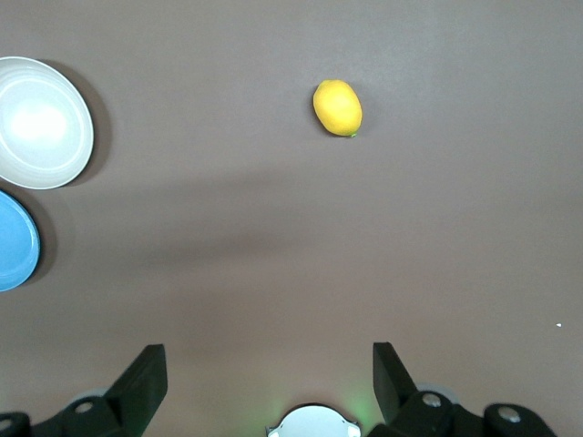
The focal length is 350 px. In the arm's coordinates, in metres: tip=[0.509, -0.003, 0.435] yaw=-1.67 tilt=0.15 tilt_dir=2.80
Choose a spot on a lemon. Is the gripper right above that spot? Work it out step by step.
Lemon: pixel (337, 105)
Spot straight below the gripper: (293, 187)
Error right in the image ≈ 0.066 m
Error up in the image ≈ 0.127 m
Image right, in the arm's axes = (cos(yaw), sin(yaw)) = (cos(-1.67), sin(-1.67)) = (-0.099, -0.995)
Image up, in the arm's axes = (-sin(yaw), cos(yaw)) = (0.995, -0.099)
Move = error right * image right + error up * image up = 0.066 * (-0.099, -0.995) + 0.127 * (0.995, -0.099) = (0.120, -0.078) m
Target = tip + move = (0.509, -0.003) + (0.120, -0.078) = (0.629, -0.081) m
Distance to move = sqrt(0.120^2 + (-0.078)^2) = 0.143 m
Lined up (within 0.02 m)? 0.143 >= 0.02, so no
